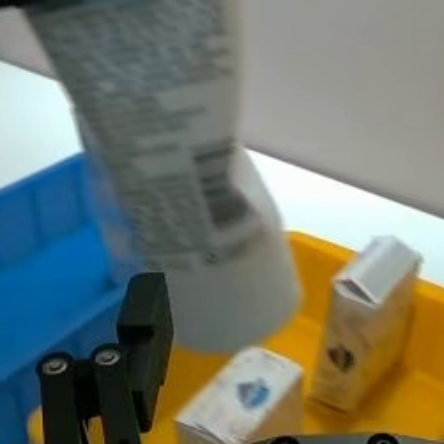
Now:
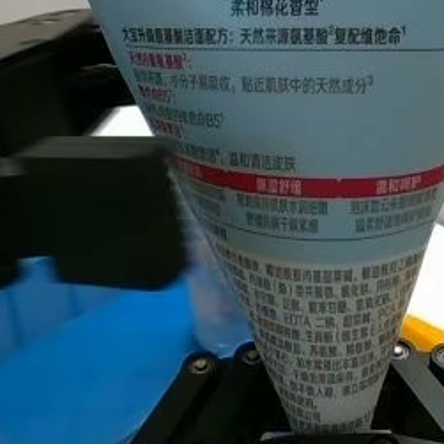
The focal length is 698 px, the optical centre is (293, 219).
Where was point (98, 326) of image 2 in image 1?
[17, 279]
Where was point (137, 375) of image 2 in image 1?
[59, 316]
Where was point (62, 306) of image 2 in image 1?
out of view
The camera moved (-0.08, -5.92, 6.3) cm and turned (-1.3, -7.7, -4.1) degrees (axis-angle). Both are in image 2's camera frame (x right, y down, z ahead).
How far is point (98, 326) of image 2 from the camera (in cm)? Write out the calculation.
In image 1: (17, 279)
Lens distortion: small
Corrected for the turn = (17, 279) rotated by (1.3, 7.7, 4.1) degrees = (118, 245)
Parallax in y = 245 - 326 = -81 px
Pixels from centre = 245 - 219 = 26 px
Depth = (focal length · move down - pixels from centre · move ahead) / parallax = (698 · (-5.92) - 26 · 6.3) / (-81) = (-4132.16 - 163.8) / (-81) = -4295.96 / (-81) = 53.0 cm
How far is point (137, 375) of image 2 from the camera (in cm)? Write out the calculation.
In image 1: (59, 316)
Lens distortion: small
Corrected for the turn = (59, 316) rotated by (1.3, 7.7, 4.1) degrees = (154, 284)
Parallax in y = 284 - 375 = -91 px
Pixels from centre = 284 - 219 = 65 px
Depth = (focal length · move down - pixels from centre · move ahead) / parallax = (698 · (-5.92) - 65 · 6.3) / (-91) = (-4132.16 - 409.5) / (-91) = -4541.66 / (-91) = 49.9 cm
